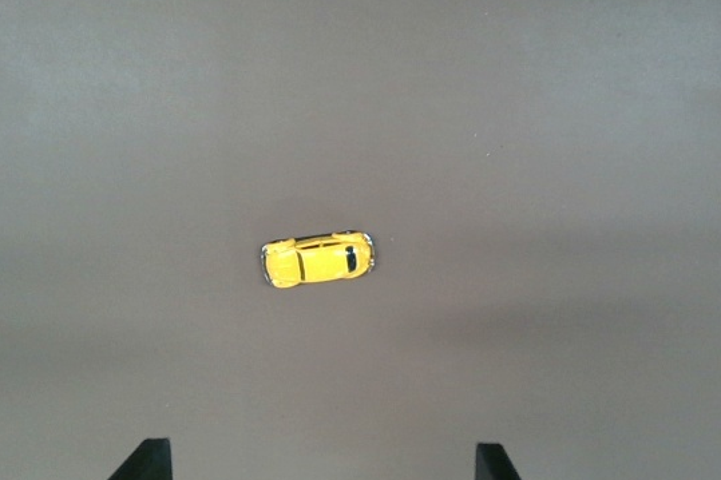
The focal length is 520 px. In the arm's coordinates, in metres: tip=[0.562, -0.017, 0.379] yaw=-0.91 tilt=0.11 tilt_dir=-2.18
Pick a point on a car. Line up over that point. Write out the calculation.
Car: at (316, 262)
Spot straight below the gripper: (334, 248)
Offset right in the picture ≈ -0.019 m
Offset up in the picture ≈ -0.013 m
Picture right, in the arm's axes = (cos(yaw), sin(yaw)) = (cos(-0.91), sin(-0.91)) = (0.614, -0.790)
Picture up, in the arm's axes = (-sin(yaw), cos(yaw)) = (0.790, 0.614)
Move = offset right * picture right + offset up * picture up = -0.019 * (0.614, -0.790) + (-0.013) * (0.790, 0.614) = (-0.022, 0.007) m
Target = tip + move = (0.562, -0.017) + (-0.022, 0.007) = (0.540, -0.010) m
Distance to move = sqrt((-0.022)^2 + 0.007^2) = 0.023 m
Lined up already (within 0.02 m)? 0.023 >= 0.02, so no
